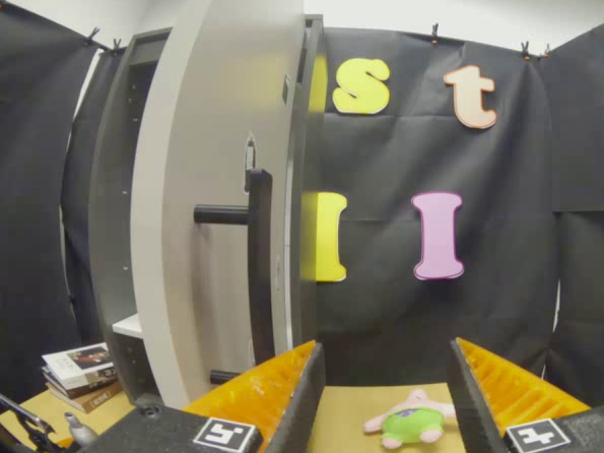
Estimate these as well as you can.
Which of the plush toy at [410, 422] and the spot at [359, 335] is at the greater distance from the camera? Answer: The spot at [359, 335] sits farther back.
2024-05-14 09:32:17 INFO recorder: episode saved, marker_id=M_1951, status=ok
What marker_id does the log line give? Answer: M_1951
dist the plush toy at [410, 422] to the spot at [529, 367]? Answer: Close to 26.9 inches.
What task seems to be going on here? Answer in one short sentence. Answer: The gripper seems to be opening or closing the door of a grey cabinet.
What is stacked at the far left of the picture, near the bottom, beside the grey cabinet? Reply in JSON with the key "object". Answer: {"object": "books"}
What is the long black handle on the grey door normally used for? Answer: It is normally used for pulling the door open or pushing it shut.
